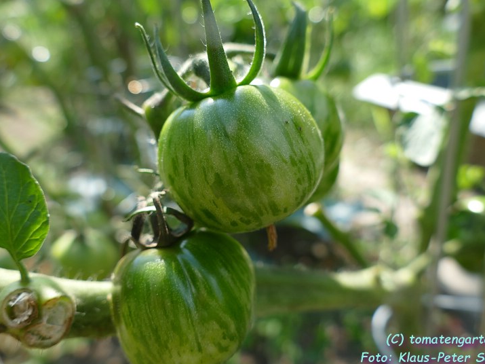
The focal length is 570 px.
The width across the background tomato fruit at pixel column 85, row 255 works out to 33 mm.
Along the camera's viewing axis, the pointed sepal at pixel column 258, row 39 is 131 mm out.
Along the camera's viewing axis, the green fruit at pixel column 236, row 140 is 125 mm out.
